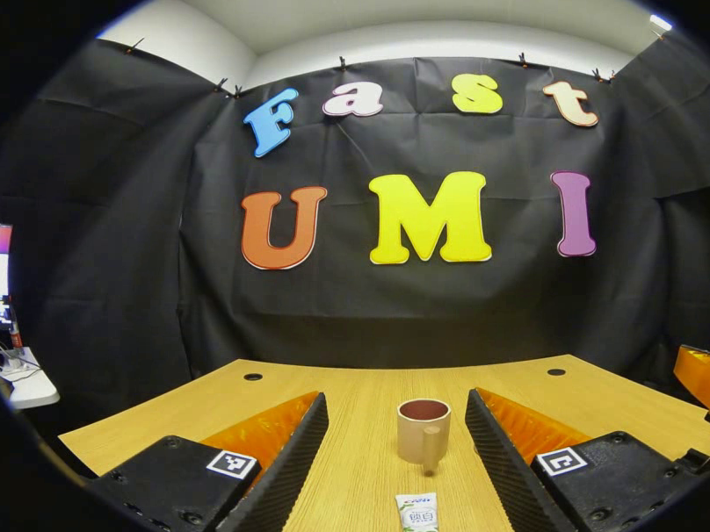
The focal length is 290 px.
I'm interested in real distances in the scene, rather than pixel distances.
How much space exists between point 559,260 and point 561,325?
230mm

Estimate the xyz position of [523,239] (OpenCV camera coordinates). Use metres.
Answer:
(0.497, -0.098, 0.729)

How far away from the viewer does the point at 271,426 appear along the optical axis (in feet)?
0.346

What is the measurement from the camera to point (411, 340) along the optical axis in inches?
32.45

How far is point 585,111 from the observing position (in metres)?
0.605

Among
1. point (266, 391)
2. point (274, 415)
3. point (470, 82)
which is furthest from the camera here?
point (470, 82)

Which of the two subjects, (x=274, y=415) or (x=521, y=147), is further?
(x=521, y=147)

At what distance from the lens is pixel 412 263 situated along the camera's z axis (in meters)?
0.839

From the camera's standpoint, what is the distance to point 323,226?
912 millimetres

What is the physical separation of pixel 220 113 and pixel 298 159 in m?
0.486

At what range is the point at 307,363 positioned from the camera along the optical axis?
88.1 centimetres

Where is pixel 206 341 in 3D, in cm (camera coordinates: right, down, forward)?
(-55.5, 30.1, 89.9)

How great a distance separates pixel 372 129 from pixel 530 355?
102.7 centimetres

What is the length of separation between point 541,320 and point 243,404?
836 millimetres

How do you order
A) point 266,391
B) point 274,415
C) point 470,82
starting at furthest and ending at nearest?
point 470,82
point 266,391
point 274,415

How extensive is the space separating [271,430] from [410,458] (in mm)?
316

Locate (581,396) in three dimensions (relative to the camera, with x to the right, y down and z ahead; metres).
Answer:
(0.463, 0.312, 0.385)

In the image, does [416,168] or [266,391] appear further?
[416,168]

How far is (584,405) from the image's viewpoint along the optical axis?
347mm

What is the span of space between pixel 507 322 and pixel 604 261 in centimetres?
38.4

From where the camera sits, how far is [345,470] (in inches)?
11.50

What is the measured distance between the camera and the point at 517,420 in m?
0.091
